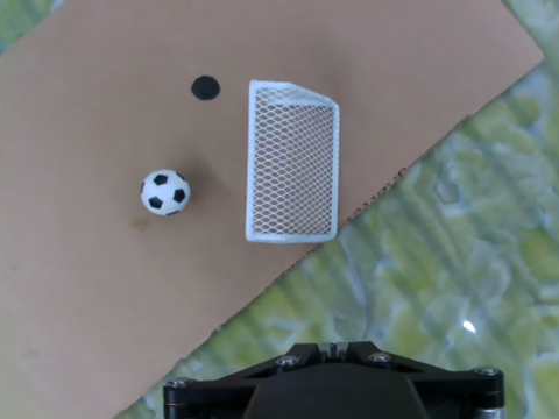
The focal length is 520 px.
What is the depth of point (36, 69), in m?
0.44
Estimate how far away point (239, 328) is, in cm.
43.4
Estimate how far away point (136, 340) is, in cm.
43.0
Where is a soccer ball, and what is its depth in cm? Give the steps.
Location: (165, 190)
Opposite edges: (141, 193), (190, 193)
Size in the image = 190 - 141 = 49 px
Actual size: about 3.5 cm
Distance from the camera = focal length * actual size / size in the image = 520 * 3.5 / 49 = 37.1 cm
